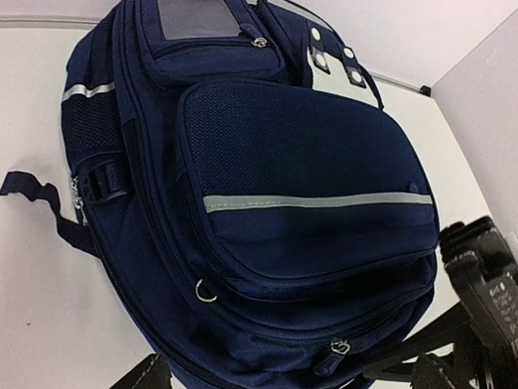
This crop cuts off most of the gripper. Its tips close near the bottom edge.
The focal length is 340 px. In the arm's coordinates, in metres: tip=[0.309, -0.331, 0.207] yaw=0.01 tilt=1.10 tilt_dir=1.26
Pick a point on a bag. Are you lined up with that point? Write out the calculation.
Bag: pixel (257, 214)
Where the gripper would land if it went straight down: (188, 376)
Gap right in the image ≈ 0.012 m
Gap up in the image ≈ 0.090 m
Image right, in the arm's axes = (cos(yaw), sin(yaw)) = (cos(0.01), sin(0.01)) = (1.000, 0.010)
Image up, in the arm's axes = (-sin(yaw), cos(yaw)) = (-0.010, 1.000)
Move = gap right · image right + gap up · image up = 0.012 · (1.000, 0.010) + 0.090 · (-0.010, 1.000) = (0.011, 0.090) m
Target = tip + move = (0.309, -0.331) + (0.011, 0.090) = (0.320, -0.241) m
Distance to move = √(0.011² + 0.090²) = 0.091 m
Lined up (within 0.02 m)? 0.091 ≥ 0.02, so no
